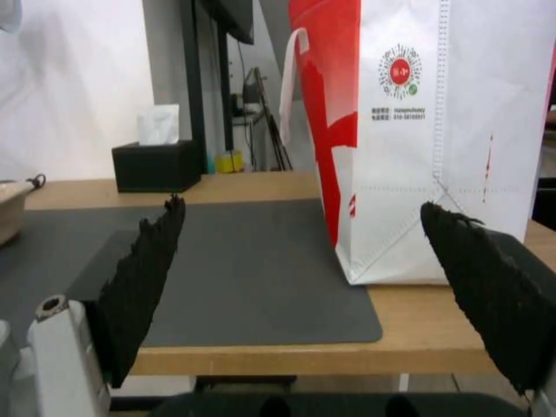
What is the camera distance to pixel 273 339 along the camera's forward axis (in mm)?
314

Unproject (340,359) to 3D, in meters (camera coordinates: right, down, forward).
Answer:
(0.067, 0.120, 0.299)

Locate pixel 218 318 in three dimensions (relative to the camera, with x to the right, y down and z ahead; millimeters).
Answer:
(-72, 100, 343)

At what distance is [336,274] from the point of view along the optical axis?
406 millimetres

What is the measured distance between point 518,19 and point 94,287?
0.404 metres

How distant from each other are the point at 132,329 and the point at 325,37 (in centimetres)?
34.3

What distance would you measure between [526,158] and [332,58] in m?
0.238

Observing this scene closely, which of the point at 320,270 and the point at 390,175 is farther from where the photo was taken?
the point at 320,270

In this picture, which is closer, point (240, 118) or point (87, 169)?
point (87, 169)

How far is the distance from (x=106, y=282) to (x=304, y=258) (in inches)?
15.09

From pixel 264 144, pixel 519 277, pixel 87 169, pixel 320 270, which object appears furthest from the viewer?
pixel 264 144

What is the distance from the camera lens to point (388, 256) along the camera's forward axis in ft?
1.156

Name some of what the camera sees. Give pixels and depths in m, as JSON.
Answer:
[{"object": "bag", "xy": [417, 145], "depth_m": 0.324}]

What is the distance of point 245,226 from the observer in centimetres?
55.3

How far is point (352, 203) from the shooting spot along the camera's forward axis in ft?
1.141

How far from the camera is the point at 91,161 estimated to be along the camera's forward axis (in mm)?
951

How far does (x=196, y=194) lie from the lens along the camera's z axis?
74.3cm

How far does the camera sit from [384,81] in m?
0.319
